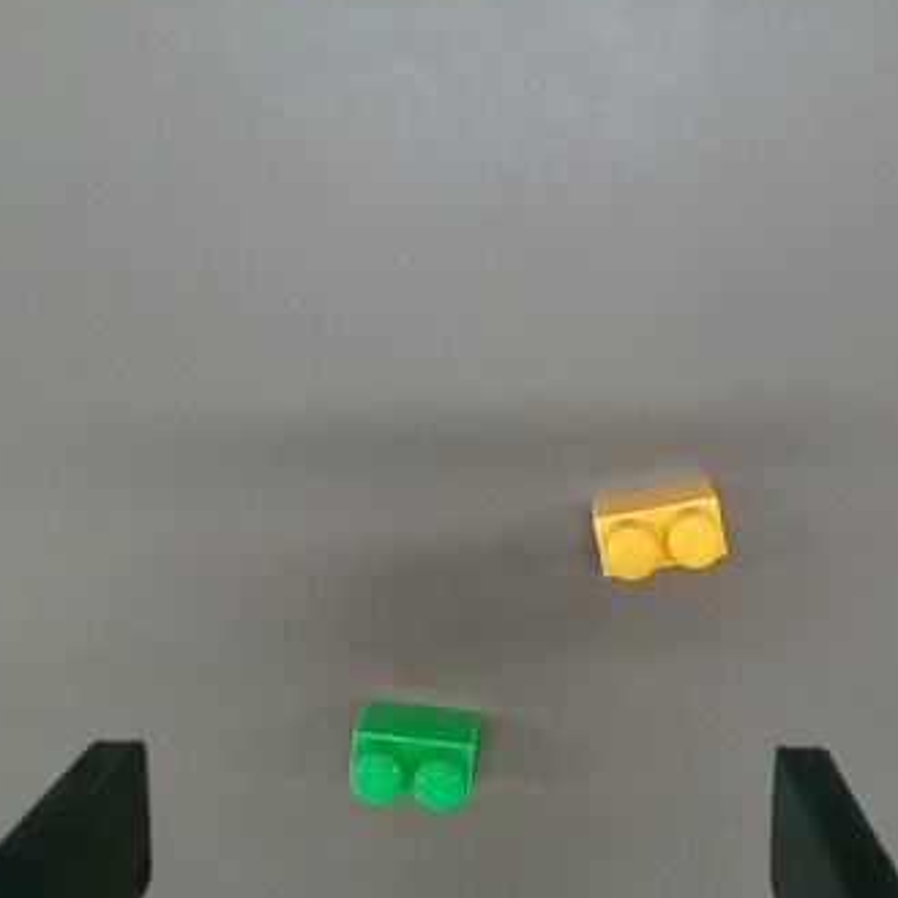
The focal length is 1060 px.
**If you walked around to the far side and faced the camera, would the yellow block at pixel <653, 528> be on your right or left relative to the green brick at pixel <410, 746>?**
left

**If the robot's rightward approach in the camera view was meant to end in line with the green brick at pixel <410, 746>, which error did it make, stopped short or overshot?**
overshot

**Bucketing x into two bins where bin 0 is the left half, which does the yellow block at pixel <653, 528> fall in, column 0 or column 1?**
column 1

